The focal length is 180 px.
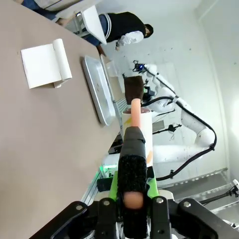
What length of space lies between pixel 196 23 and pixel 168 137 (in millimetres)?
2646

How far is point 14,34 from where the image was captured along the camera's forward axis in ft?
1.174

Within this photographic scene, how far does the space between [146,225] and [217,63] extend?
12.721ft

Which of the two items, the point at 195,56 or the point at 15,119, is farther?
the point at 195,56

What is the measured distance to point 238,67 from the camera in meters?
2.496

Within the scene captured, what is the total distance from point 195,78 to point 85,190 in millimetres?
3727

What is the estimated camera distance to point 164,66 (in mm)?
3683

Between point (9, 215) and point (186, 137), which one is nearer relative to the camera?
point (9, 215)

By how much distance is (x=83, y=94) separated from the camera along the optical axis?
0.739 meters

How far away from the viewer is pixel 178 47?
3.548 metres

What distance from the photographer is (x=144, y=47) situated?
3.670 m

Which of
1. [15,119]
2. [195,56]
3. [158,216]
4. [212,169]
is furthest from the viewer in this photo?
[212,169]

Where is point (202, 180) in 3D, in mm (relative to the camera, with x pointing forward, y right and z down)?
(4033, 2083, 1513)

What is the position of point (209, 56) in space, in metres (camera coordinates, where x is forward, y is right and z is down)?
(3.451, 1.974, -1.374)

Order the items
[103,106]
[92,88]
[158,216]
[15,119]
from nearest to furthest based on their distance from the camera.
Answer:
[158,216] < [15,119] < [92,88] < [103,106]

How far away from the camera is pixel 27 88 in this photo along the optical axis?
38.5 cm

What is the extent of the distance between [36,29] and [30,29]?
0.127ft

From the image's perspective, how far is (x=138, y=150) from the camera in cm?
11.7

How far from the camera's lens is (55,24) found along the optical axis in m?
0.607

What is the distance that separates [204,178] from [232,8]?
381.6 cm

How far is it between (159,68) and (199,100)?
112.7 centimetres

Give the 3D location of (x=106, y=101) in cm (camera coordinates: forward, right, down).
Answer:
(105.6, -7.8, -10.7)

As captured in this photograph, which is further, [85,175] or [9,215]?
[85,175]
